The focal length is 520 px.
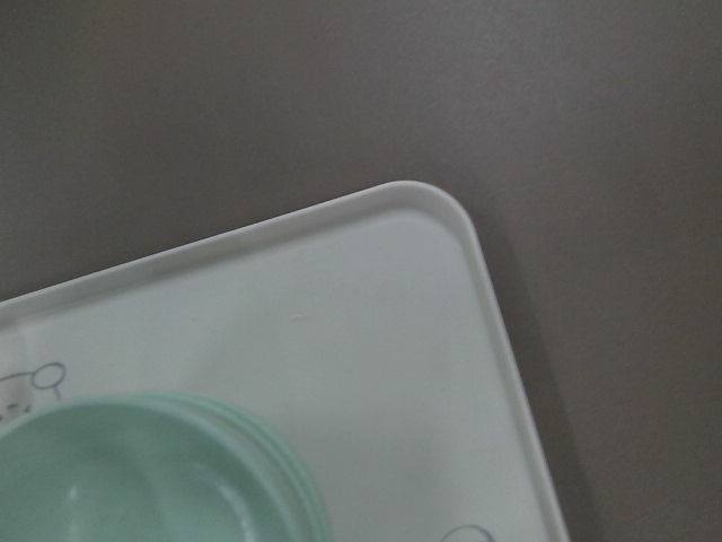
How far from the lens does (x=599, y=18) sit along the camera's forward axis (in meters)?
0.258

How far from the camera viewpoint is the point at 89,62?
29.7 cm

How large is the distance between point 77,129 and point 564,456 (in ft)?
0.992

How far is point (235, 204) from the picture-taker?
270 millimetres

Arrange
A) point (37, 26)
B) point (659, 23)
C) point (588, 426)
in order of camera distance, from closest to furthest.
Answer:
point (588, 426), point (659, 23), point (37, 26)

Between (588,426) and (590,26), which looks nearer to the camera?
(588,426)

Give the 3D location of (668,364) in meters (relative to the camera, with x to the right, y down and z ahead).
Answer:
(0.134, 0.042, 0.229)

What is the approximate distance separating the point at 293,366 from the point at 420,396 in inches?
2.44

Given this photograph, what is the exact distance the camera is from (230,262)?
26.4 centimetres

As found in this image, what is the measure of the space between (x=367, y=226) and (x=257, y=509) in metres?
0.136

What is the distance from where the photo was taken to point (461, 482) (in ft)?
0.763

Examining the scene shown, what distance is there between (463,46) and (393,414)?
0.186 meters

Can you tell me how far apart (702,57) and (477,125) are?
11.0 centimetres

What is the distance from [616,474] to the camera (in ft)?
0.739

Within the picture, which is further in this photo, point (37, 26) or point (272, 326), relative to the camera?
point (37, 26)

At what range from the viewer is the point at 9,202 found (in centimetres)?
29.0

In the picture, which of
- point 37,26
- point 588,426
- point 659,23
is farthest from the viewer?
point 37,26

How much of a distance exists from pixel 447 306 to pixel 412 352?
0.027 m

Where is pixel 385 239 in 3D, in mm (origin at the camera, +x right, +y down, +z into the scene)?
(11, -14, 255)

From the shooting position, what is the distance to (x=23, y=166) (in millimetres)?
293

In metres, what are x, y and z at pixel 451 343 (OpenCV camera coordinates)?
(0.042, 0.035, 0.243)

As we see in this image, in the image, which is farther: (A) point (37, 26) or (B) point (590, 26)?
(A) point (37, 26)

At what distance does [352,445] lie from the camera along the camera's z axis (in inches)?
9.52
